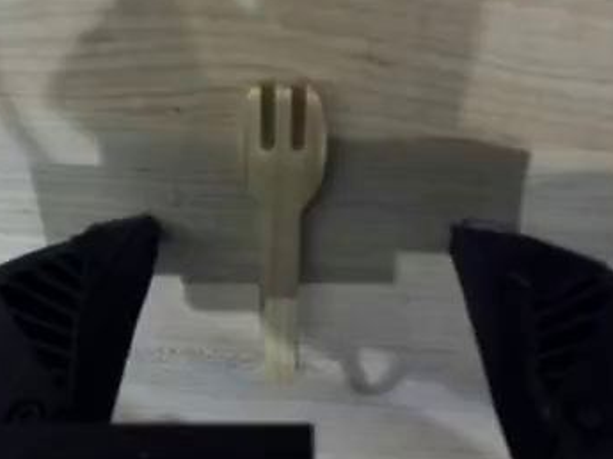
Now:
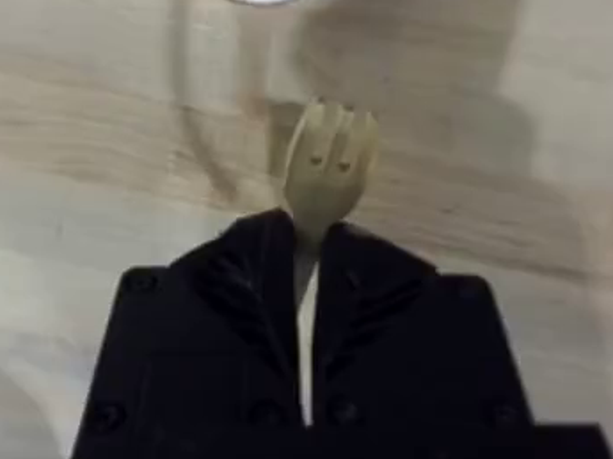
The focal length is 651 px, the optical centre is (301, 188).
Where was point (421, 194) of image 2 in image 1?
out of view
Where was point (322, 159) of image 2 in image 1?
moved
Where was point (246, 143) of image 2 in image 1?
[484, 23]
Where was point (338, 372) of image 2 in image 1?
on the gripper
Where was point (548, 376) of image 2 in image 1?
out of view
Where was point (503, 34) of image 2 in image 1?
out of view
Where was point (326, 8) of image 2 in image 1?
out of view
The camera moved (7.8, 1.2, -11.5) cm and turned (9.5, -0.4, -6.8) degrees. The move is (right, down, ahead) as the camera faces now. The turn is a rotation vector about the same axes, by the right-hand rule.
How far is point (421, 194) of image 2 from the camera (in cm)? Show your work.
In image 1: out of view, so can't triangulate
Depth by eye ≈ 29.4 cm
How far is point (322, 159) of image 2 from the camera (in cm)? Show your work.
In image 1: it moved, so can't triangulate
Depth by eye ≈ 19.1 cm
